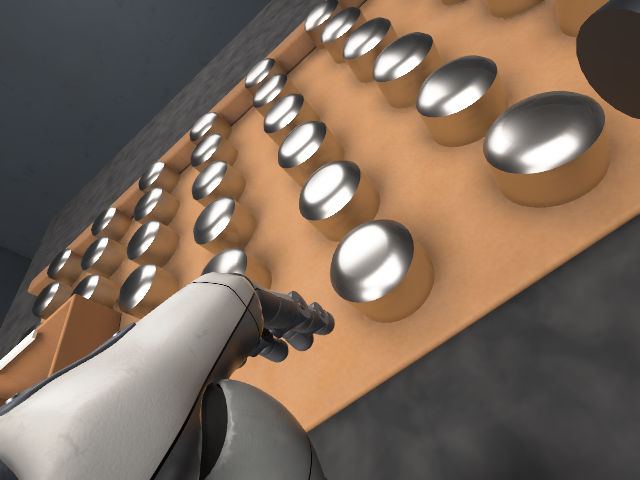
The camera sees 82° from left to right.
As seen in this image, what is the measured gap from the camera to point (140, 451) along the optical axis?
6.8cm

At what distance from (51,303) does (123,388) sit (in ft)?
3.152

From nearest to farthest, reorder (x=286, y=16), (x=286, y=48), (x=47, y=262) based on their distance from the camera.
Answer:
(x=286, y=48), (x=286, y=16), (x=47, y=262)

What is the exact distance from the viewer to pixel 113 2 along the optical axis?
1.476m

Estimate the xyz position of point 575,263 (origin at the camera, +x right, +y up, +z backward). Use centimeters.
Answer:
(20.1, -1.8, -29.1)

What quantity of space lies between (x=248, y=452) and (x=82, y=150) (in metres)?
2.083

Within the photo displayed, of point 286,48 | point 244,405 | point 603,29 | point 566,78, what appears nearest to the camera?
point 603,29

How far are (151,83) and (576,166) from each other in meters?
1.824

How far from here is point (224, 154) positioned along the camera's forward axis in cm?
74.2

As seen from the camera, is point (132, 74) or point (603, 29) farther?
point (132, 74)

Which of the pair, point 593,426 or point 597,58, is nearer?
point 597,58

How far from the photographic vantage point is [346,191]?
406 millimetres

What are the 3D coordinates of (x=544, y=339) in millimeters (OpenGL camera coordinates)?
(167, -74, -276)

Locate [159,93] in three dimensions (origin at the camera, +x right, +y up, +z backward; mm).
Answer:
(-746, 680, -1719)

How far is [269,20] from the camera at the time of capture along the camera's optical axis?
4.122 feet

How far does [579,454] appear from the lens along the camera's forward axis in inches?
9.10

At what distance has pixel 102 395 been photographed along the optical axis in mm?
71

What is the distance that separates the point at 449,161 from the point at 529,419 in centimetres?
26.4

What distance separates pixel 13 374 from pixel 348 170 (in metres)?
0.757

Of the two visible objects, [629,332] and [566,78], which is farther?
[566,78]

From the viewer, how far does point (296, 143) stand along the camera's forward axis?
51.7 centimetres

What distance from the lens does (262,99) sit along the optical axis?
2.296 ft

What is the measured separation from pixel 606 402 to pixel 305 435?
23.5cm
